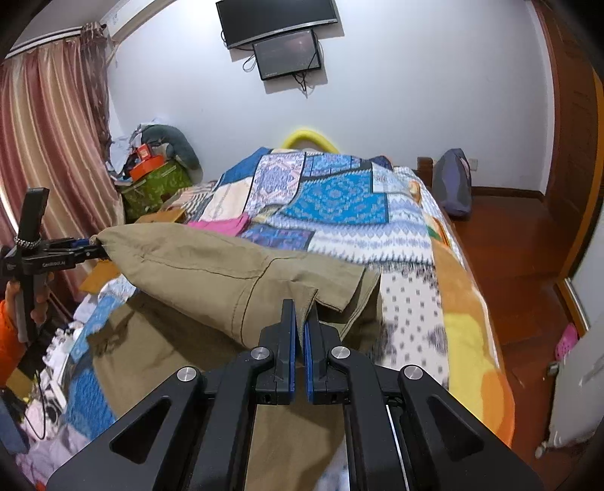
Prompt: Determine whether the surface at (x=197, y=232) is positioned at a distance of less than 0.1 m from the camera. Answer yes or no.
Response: No

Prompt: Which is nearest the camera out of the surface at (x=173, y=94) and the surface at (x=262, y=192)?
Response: surface at (x=262, y=192)

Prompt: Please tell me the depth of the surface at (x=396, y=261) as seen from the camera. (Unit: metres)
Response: 0.359

